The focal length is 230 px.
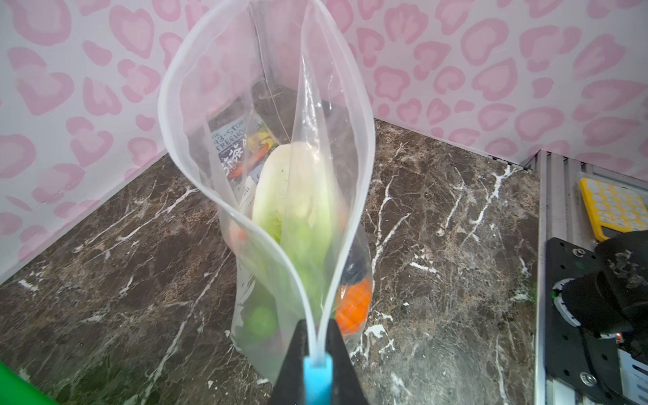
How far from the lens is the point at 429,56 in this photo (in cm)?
48.5

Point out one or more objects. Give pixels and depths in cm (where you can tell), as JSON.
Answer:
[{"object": "dark eggplant", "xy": [353, 267]}, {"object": "yellow keypad", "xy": [610, 207]}, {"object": "blue slider", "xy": [317, 380], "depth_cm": 6.6}, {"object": "zipper", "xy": [176, 115]}]

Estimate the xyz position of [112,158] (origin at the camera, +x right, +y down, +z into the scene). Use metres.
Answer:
(-0.403, -0.081, 0.451)

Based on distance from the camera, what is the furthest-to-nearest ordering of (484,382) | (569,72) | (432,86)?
(432,86) > (569,72) > (484,382)

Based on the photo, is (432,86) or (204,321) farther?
(432,86)

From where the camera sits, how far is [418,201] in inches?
16.51

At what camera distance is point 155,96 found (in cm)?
47.6

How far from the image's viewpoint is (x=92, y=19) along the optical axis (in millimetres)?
357

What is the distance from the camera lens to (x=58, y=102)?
35.9 centimetres

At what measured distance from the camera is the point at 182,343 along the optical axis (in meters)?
0.30

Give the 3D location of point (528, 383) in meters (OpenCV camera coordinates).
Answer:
(0.258, 0.205, 0.274)

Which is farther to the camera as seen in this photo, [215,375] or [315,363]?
[215,375]

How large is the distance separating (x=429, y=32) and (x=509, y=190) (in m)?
0.33

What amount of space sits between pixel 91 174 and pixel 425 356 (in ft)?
2.06

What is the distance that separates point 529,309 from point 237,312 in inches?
16.08

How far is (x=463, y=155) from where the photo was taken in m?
0.48

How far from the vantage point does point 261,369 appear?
0.27 m

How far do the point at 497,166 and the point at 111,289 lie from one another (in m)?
0.72
